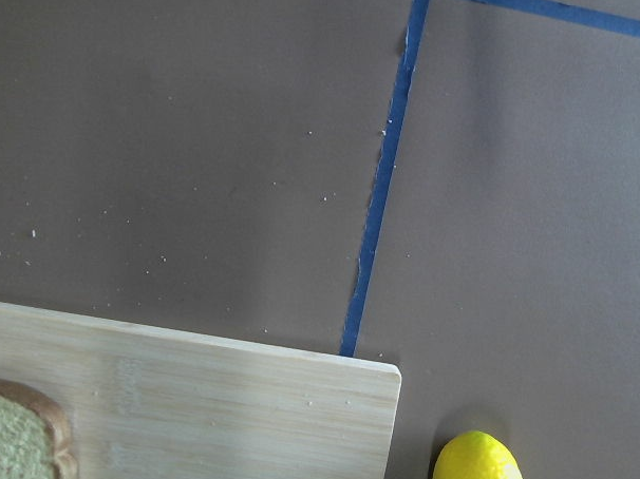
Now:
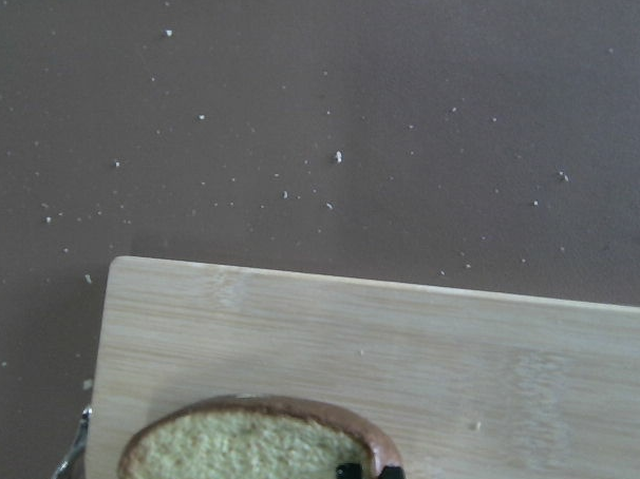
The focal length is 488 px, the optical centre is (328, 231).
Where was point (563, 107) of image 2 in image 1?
[165, 219]
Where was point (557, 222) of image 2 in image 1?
[157, 284]
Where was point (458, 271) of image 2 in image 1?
[102, 307]
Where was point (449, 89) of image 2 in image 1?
[102, 199]
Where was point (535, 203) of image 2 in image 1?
[147, 272]
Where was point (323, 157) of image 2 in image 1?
[24, 232]
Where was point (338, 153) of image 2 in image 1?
[33, 231]
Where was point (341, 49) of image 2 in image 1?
[36, 163]
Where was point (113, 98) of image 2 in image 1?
out of view
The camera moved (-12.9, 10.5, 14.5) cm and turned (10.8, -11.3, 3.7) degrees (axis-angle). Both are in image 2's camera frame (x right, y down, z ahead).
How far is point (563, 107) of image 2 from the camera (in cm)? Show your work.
Match in image 1: (165, 219)
Lens distortion: small
Without the rotation = (165, 219) rotated by (-10.8, 11.3, -3.7) degrees = (268, 318)
Disparity in x = 268 − 563 = -295 px
Pixels from centre = 268 − 328 = -60 px
Depth = (focal length × move right − pixels from centre × move ahead) ÷ disparity = (488 × (-12.9) − (-60) × 14.5) ÷ (-295) = (-6295.2 − (-870)) ÷ (-295) = -5425.2 ÷ (-295) = 18.4 cm
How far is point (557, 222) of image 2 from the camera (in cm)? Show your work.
Match in image 1: (157, 284)
Lens distortion: small
Without the rotation = (157, 284) rotated by (-10.8, 11.3, -3.7) degrees = (262, 383)
Disparity in x = 262 − 557 = -295 px
Pixels from centre = 262 − 328 = -66 px
Depth = (focal length × move right − pixels from centre × move ahead) ÷ disparity = (488 × (-12.9) − (-66) × 14.5) ÷ (-295) = (-6295.2 − (-957)) ÷ (-295) = -5338.2 ÷ (-295) = 18.1 cm
